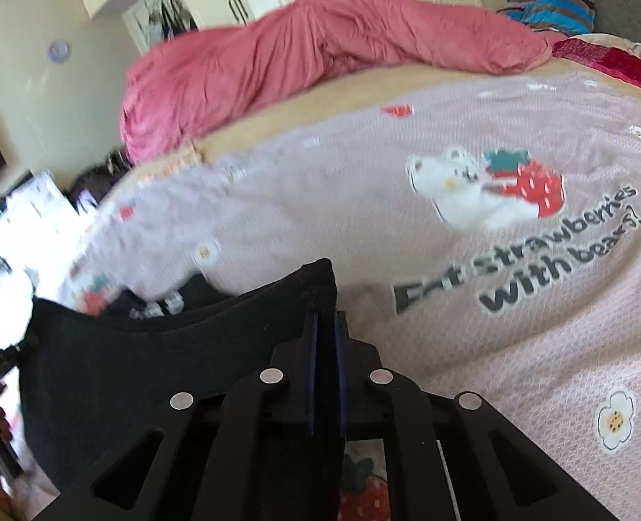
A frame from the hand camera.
how far away is the point at (164, 33) from the point at (360, 464)
Report lengths in centimeters. Just the number.
355.4
I want to know how far the point at (164, 33) is from the camera. Report lengths in centimeters. Just the number.
199.6
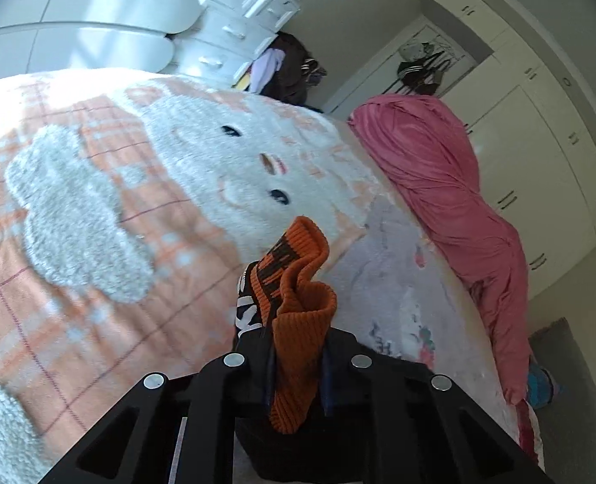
how far away is the point at (124, 332) from the point at (357, 86)
Report lengths in centimeters. Just the number.
344.6
I want to know how far the point at (201, 94) is from the camera. Report lengths in centimeters. Just the number.
34.4
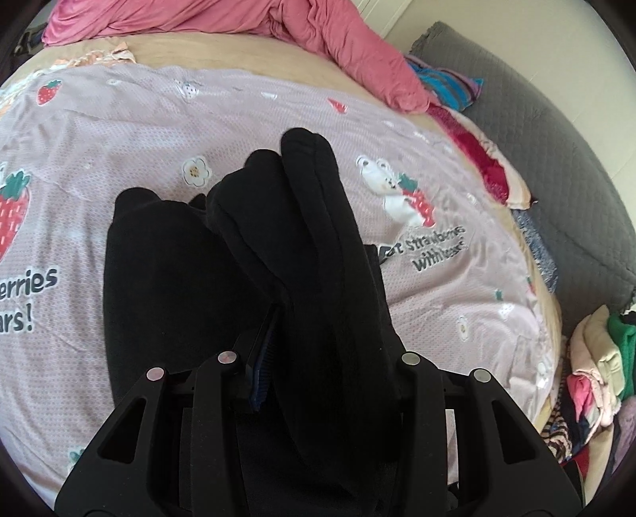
how far away is the point at (490, 115) from the point at (456, 104)
Report lengths in centimeters. Just the number.
22.0
I want to know how far the point at (490, 115) is from the camera. Report lengths in centimeters. Just the number.
94.4
